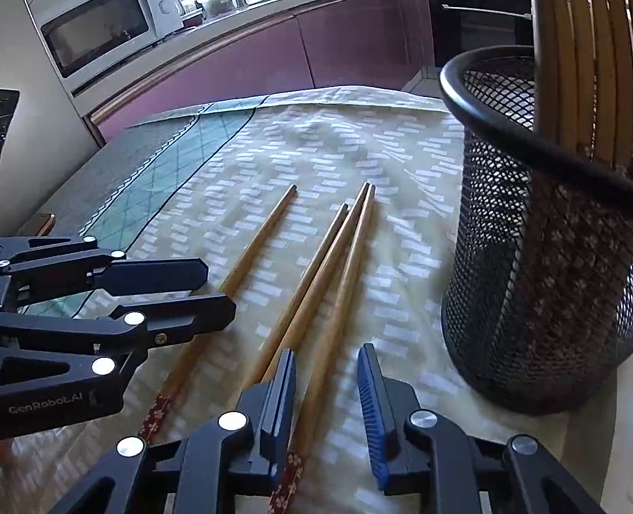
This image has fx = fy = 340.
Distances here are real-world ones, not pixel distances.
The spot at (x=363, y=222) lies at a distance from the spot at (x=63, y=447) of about twenty-one centimetres.
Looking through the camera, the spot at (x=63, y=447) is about twelve centimetres away.
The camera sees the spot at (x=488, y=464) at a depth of six centimetres.
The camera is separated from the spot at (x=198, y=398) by thirteen centimetres.
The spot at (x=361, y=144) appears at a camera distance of twenty-two centimetres.
